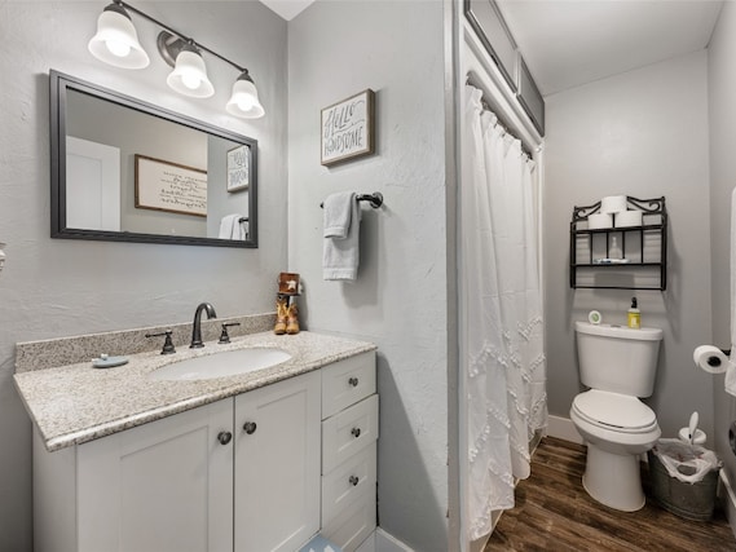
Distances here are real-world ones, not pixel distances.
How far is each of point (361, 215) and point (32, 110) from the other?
3.70 ft

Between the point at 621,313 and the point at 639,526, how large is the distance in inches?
45.5

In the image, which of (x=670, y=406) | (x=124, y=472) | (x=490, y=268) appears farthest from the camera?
(x=670, y=406)

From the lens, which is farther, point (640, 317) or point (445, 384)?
point (640, 317)

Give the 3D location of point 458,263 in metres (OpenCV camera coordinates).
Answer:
(0.33, -0.05, 1.20)

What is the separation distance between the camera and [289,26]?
1.72 metres

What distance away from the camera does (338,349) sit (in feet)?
3.99

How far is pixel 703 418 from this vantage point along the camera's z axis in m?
1.90

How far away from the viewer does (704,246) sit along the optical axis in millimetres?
1891

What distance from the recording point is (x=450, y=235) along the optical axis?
1.18 meters

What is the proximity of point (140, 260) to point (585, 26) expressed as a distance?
2.41 meters

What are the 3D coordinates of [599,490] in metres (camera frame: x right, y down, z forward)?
(1.19, 1.10, 1.67)

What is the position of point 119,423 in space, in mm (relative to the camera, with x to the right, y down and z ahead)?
(-494, 293, 631)

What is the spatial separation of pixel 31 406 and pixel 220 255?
2.76 ft

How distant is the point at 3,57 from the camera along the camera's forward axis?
94cm

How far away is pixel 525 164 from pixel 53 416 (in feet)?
7.61

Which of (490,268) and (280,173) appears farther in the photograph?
(280,173)

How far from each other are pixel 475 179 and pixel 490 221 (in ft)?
0.71

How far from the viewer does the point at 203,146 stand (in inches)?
54.6

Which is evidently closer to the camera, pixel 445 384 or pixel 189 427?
pixel 189 427

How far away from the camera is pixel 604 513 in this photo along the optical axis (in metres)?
1.58

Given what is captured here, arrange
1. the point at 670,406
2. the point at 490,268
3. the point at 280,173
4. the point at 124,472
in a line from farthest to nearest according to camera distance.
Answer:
1. the point at 670,406
2. the point at 280,173
3. the point at 490,268
4. the point at 124,472

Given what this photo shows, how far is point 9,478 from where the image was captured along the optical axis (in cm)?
95
